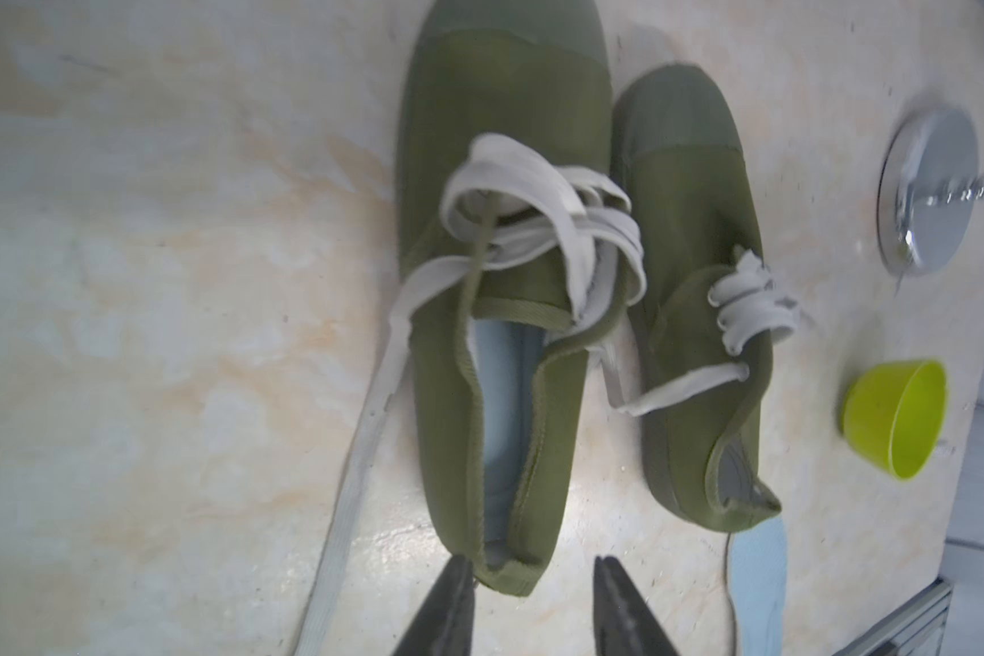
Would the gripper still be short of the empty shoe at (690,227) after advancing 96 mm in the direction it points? Yes
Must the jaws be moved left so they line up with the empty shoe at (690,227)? No
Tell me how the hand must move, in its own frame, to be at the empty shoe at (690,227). Right: 92 mm, up: 49 mm, forward: 146 mm
